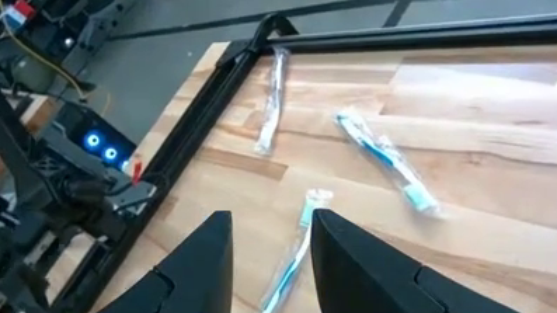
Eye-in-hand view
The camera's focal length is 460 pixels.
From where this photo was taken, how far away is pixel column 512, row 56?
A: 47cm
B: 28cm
A: 47cm

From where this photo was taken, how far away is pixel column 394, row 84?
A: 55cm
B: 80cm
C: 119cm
A: 55cm

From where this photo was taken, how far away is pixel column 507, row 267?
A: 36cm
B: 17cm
A: 36cm

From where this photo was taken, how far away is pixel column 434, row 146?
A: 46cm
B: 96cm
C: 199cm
A: 46cm

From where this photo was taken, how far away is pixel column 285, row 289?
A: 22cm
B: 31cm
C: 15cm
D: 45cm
D: 45cm

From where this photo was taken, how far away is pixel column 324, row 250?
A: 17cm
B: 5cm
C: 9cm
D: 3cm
C: 9cm

